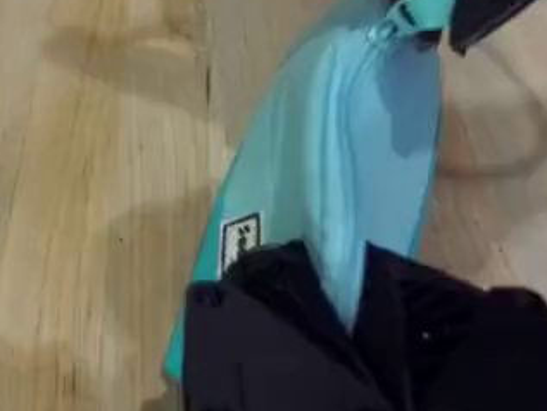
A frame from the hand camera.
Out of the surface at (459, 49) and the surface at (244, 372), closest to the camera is the surface at (244, 372).
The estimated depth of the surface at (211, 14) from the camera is thirty-seven centimetres.
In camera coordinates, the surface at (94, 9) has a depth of thirty-six centimetres.
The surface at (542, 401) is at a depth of thirteen centimetres.
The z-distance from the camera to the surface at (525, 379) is thirteen centimetres.
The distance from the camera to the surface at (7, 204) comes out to twenty-seven centimetres.
